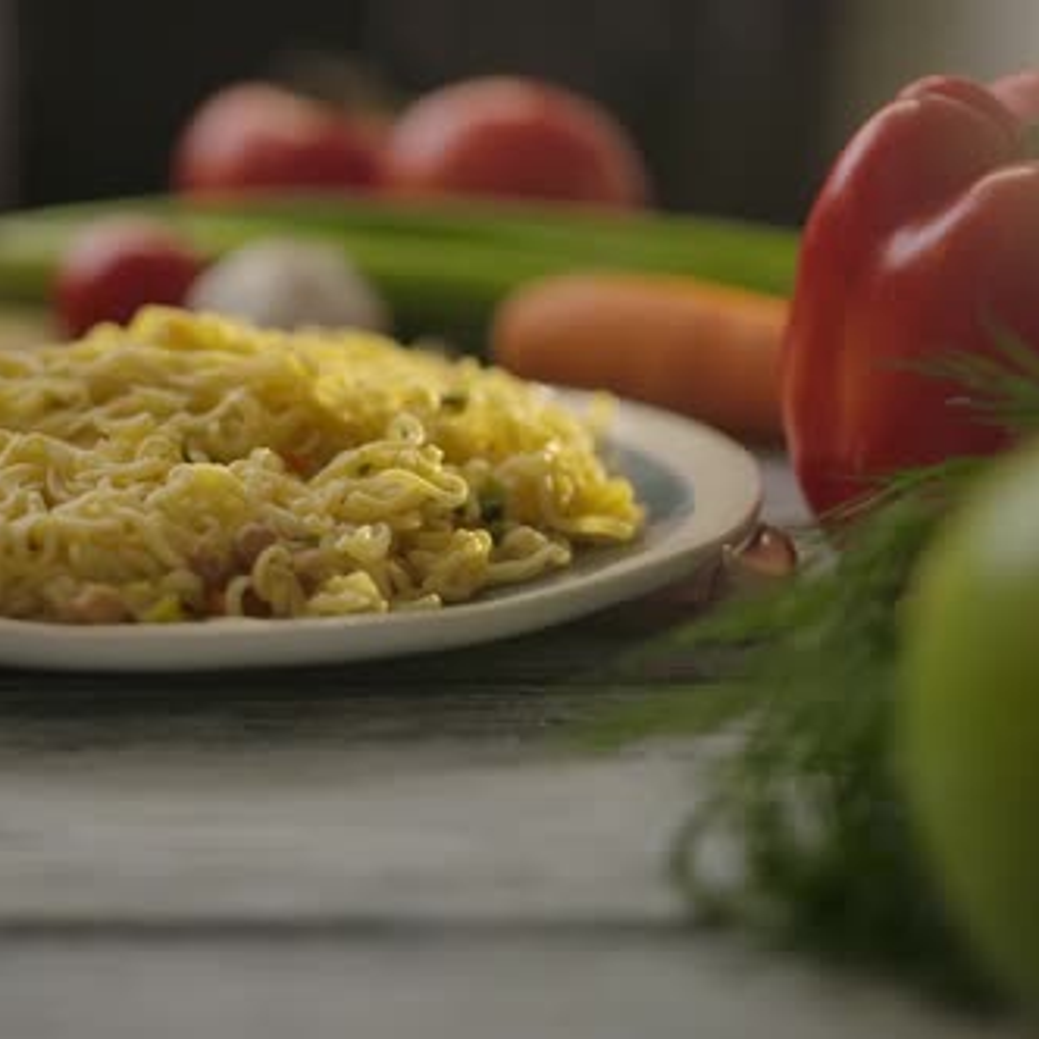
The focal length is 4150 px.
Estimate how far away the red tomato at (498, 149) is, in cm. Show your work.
Edges: (383, 152), (645, 169)
Actual span ≈ 7.2 cm
Span in pixels = sqrt((645 - 383)^2 + (169 - 152)^2) = 263 px
Distance = focal length * actual span / span in pixels = 4150 * 7.2 / 263 = 113.6 cm
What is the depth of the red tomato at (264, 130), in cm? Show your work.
Edges: (175, 149), (377, 145)
Actual span ≈ 5.7 cm
Span in pixels = sqrt((377 - 175)^2 + (149 - 145)^2) = 202 px
Distance = focal length * actual span / span in pixels = 4150 * 5.7 / 202 = 117.1 cm
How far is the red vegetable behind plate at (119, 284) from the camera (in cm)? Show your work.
Edges: (52, 304), (203, 258)
Actual span ≈ 3.6 cm
Span in pixels = sqrt((203 - 52)^2 + (304 - 258)^2) = 158 px
Distance = focal length * actual span / span in pixels = 4150 * 3.6 / 158 = 94.6 cm
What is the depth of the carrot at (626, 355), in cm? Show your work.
Edges: (500, 309), (783, 379)
Actual span ≈ 6.3 cm
Span in pixels = sqrt((783 - 500)^2 + (379 - 309)^2) = 292 px
Distance = focal length * actual span / span in pixels = 4150 * 6.3 / 292 = 89.5 cm
